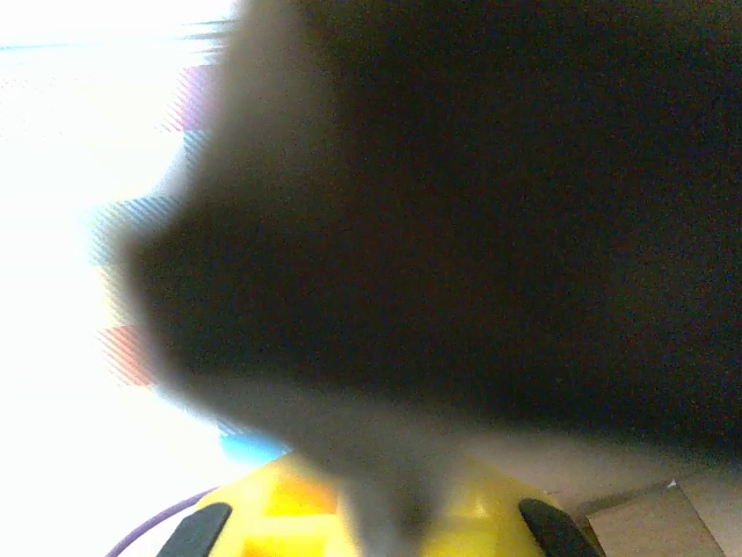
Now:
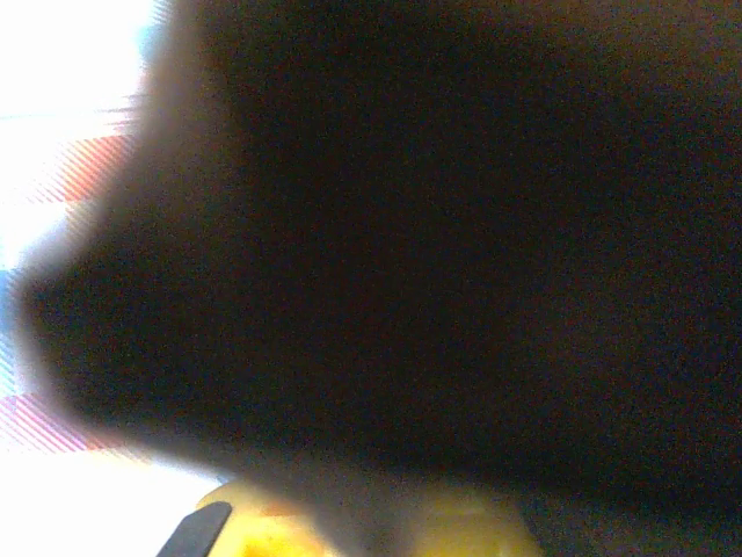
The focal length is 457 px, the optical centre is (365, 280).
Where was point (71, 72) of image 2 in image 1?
out of view
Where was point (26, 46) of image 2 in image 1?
out of view
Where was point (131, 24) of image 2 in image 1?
out of view
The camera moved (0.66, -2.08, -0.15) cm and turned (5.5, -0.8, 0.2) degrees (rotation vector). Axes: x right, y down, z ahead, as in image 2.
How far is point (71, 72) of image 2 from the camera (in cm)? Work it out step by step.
In image 1: out of view, so can't triangulate
Depth by eye ≈ 50.9 cm
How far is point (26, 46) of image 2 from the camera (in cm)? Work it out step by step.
In image 1: out of view, so can't triangulate
Depth by eye ≈ 46.0 cm
